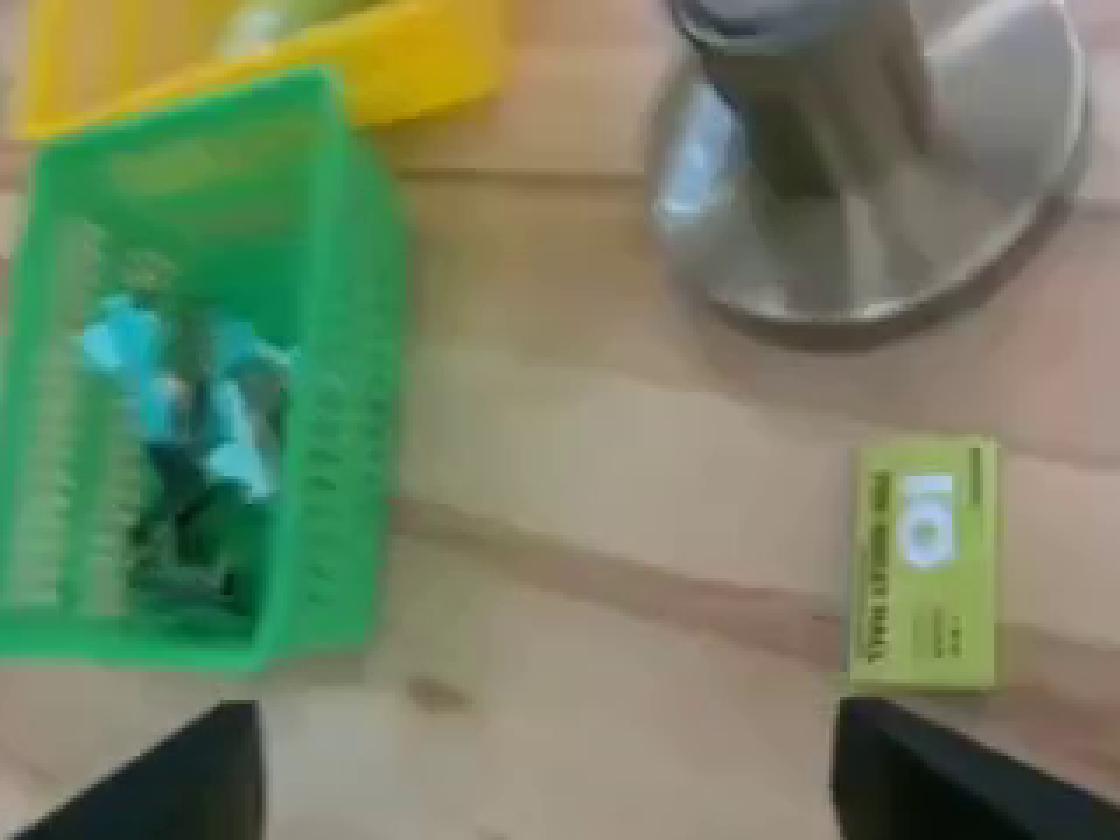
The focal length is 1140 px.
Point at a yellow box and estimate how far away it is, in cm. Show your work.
Location: (922, 565)
Edges: (921, 692), (927, 437)
Size in the image = sqrt((927 - 921)^2 + (692 - 437)^2) = 255 px
True size ≈ 5.3 cm
Distance from the camera = focal length * true size / size in the image = 1140 * 5.3 / 255 = 23.7 cm
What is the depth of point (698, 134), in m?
0.270
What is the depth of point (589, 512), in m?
0.290
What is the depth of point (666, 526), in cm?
27.9
